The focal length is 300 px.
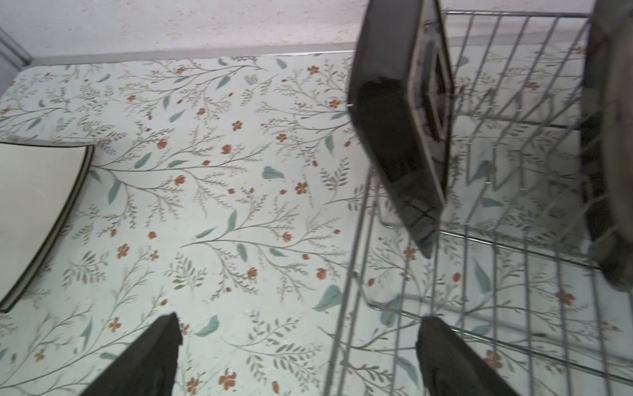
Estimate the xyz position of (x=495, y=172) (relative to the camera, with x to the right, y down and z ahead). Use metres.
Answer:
(0.204, -0.029, 0.354)

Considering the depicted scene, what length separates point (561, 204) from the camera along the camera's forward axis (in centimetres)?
33.2

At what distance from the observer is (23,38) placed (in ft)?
1.807

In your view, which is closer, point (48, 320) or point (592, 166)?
point (592, 166)

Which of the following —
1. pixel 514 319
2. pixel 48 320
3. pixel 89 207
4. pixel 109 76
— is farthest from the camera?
pixel 109 76

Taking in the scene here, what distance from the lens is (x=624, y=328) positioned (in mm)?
286

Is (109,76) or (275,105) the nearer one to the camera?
(275,105)

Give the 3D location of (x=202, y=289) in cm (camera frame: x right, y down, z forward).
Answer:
(-12.9, 9.5, 34.2)

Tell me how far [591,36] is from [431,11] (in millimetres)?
176

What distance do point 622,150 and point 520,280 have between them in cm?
13.6

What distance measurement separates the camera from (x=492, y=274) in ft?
1.029

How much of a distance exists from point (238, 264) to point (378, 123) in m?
0.250

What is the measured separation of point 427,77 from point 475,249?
0.189 meters

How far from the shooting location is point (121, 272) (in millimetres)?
360

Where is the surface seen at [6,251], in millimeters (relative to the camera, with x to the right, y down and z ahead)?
(-391, 62, 363)

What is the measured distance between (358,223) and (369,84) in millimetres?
214

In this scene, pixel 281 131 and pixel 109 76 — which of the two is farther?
pixel 109 76

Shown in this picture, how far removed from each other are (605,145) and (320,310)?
31.3cm

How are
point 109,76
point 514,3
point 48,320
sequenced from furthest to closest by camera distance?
point 109,76
point 514,3
point 48,320

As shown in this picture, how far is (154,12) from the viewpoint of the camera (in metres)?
0.484

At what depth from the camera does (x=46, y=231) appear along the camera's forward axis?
14.22 inches

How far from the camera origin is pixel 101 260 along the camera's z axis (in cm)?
36.9

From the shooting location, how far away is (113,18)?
500 mm
